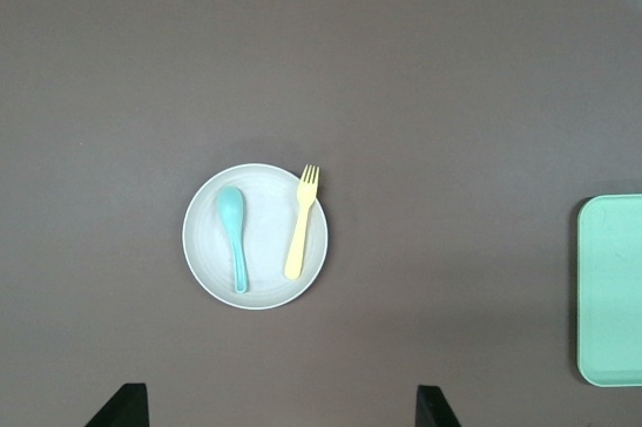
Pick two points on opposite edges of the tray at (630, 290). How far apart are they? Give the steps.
Real size ≈ 26.5 cm
Opposite edges: (629, 195), (629, 386)
Size in pixels = 386 - 195 = 191 px
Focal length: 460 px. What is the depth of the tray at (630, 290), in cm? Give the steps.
Depth = focal length · real size / size in pixels = 460 · 26.5 / 191 = 63.8 cm
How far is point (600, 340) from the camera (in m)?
0.627
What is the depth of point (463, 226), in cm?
63.0
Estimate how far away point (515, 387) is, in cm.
63.4
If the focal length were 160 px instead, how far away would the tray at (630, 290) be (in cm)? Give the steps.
Depth = focal length · real size / size in pixels = 160 · 26.5 / 191 = 22.2 cm
